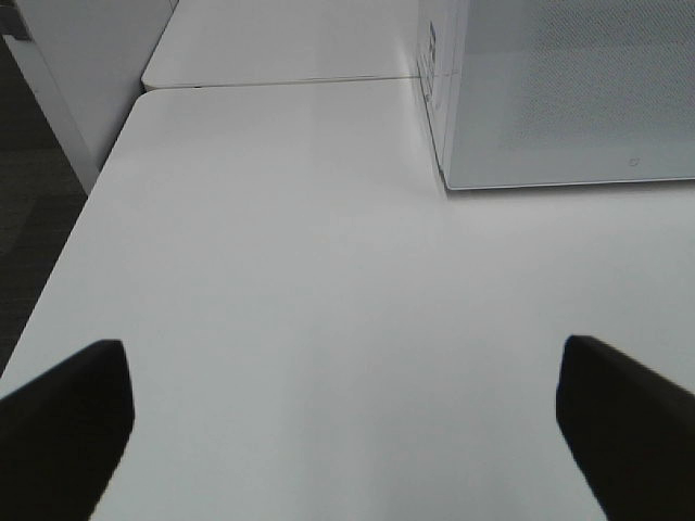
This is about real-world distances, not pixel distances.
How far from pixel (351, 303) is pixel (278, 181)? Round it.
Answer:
19 centimeters
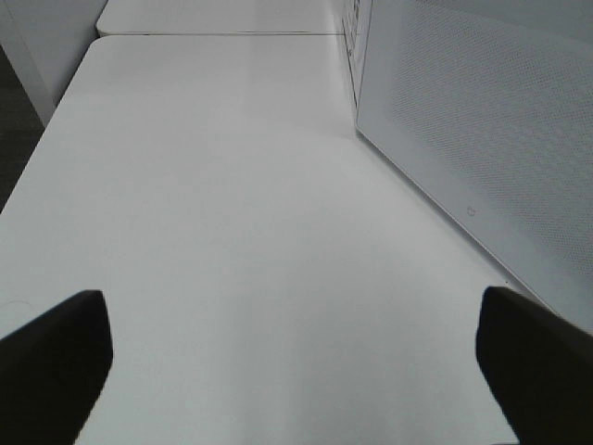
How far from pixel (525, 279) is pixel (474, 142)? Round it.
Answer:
12 centimeters
